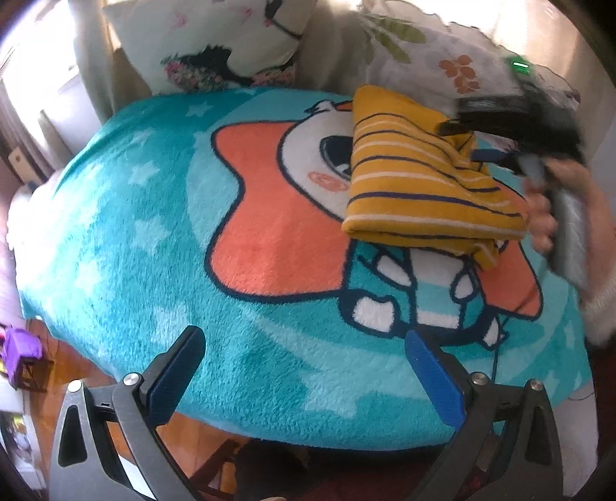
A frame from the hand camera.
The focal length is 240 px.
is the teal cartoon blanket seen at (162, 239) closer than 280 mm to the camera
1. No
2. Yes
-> 2
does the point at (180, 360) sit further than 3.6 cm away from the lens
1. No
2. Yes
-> 2
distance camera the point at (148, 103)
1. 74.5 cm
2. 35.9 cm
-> 2
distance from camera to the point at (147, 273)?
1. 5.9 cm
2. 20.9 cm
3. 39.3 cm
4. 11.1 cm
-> 2
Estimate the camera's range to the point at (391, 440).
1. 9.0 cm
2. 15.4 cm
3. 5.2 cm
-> 2
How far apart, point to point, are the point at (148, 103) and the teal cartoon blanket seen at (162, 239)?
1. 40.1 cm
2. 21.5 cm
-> 1
